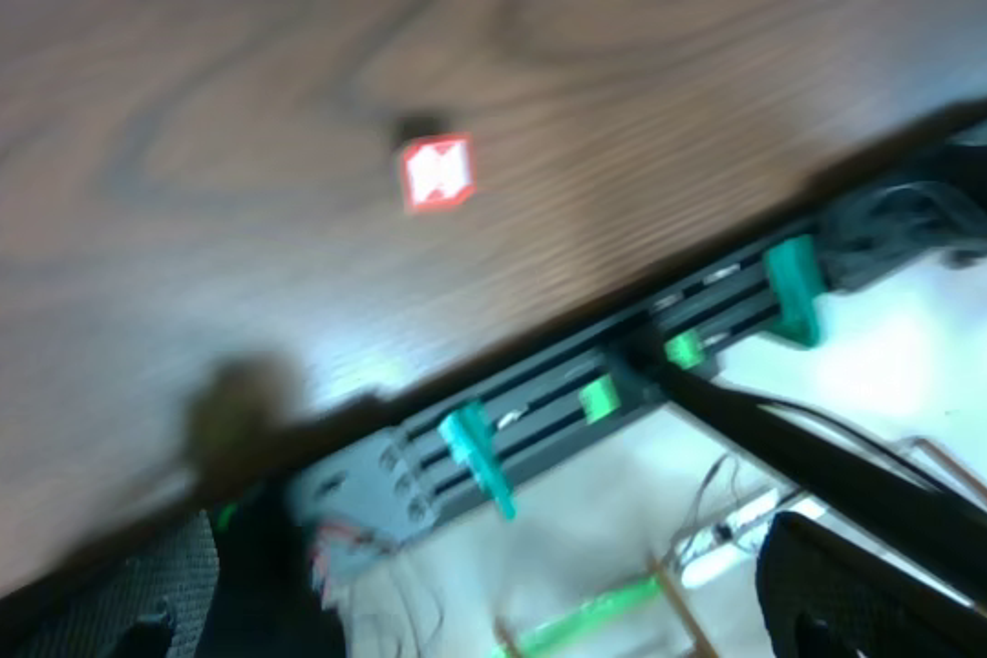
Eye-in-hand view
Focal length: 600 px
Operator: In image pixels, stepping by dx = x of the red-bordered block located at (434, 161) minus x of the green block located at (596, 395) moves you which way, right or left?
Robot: left
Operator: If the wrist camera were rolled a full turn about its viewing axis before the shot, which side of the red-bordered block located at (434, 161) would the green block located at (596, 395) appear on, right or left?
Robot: right
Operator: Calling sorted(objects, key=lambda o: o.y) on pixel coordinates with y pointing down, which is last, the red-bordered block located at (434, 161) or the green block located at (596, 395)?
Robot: the green block
